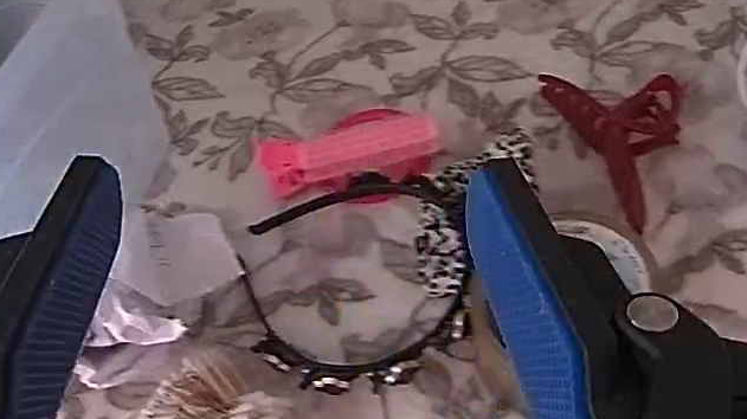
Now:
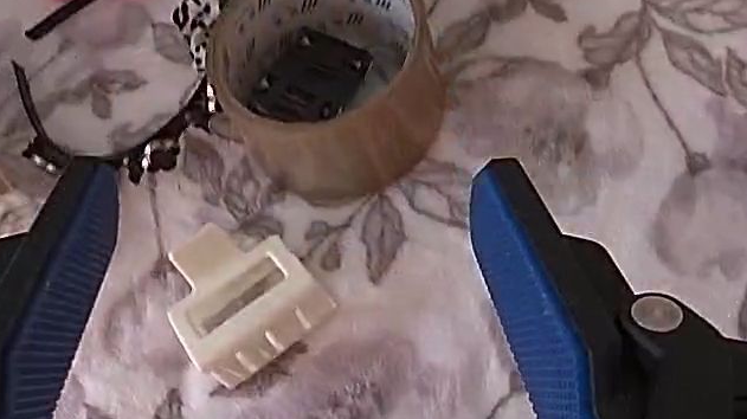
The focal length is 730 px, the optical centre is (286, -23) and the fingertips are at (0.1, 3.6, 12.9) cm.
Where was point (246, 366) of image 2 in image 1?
out of view
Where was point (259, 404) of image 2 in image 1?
out of view
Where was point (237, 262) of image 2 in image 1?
out of view
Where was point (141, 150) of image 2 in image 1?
[386, 368]
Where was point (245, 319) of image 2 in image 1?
out of view
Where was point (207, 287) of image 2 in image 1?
out of view
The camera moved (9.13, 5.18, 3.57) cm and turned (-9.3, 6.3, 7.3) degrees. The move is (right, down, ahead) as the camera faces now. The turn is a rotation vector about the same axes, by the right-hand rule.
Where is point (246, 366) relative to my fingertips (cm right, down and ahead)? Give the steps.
In image 1: out of view, so can't triangulate
Depth: about 22.9 cm
Right of the camera: about -1.4 cm
Down from the camera: about 13.6 cm
From the fingertips = (right, down, depth) - fingertips = (-1.4, 13.6, 22.9) - (0.1, 3.6, 12.9) = (-1.5, 10.0, 10.0) cm
If I closed now, would that point be between the fingertips? no
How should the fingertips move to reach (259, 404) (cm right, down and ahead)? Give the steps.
In image 1: out of view, so can't triangulate
Depth: about 22.7 cm
Right of the camera: about -1.0 cm
Down from the camera: about 15.1 cm
From the fingertips = (right, down, depth) - fingertips = (-1.0, 15.1, 22.7) - (0.1, 3.6, 12.9) = (-1.1, 11.5, 9.8) cm
If I closed now, would that point be between the fingertips? no
